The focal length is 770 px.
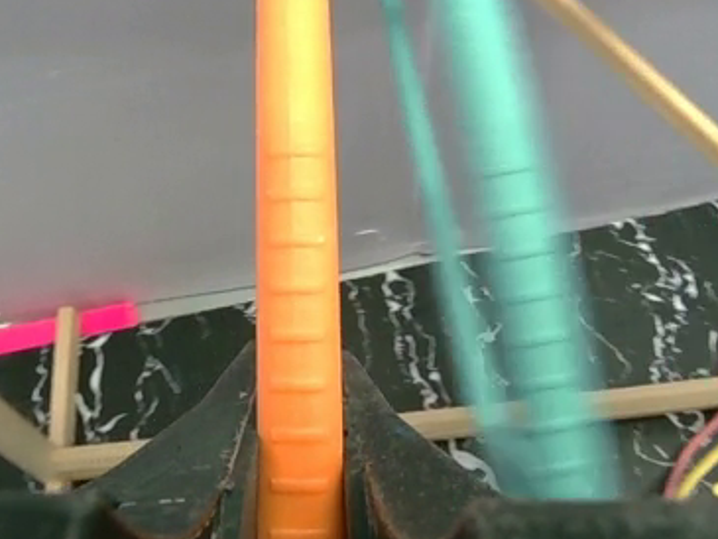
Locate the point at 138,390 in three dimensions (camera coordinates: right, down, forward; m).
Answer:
(-0.179, 0.098, 0.615)

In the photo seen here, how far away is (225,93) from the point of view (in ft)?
1.578

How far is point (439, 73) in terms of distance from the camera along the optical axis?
513 mm

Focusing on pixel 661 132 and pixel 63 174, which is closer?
pixel 63 174

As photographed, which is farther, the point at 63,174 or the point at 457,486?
the point at 63,174

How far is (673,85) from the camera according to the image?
57.0 centimetres

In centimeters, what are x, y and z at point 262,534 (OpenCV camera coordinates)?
(-1.2, 3.4, 9.7)

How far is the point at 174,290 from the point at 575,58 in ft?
1.206

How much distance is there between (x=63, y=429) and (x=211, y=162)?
239 millimetres

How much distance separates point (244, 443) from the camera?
9.6cm

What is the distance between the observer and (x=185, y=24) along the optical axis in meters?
0.428

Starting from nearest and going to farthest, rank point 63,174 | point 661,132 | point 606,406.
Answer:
point 63,174, point 606,406, point 661,132

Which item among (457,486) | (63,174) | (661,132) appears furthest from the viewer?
(661,132)

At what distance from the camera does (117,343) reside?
25.04 inches

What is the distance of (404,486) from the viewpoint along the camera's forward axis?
8.2 centimetres

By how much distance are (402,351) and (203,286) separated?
0.177 m

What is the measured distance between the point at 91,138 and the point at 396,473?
0.451 m

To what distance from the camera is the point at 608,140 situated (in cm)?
61.1

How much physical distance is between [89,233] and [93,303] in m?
0.101

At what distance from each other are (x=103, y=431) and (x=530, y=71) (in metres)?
0.419

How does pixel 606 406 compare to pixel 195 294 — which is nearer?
pixel 606 406

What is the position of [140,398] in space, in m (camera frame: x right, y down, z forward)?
(-0.176, 0.104, 0.612)

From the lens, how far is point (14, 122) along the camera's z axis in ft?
1.511
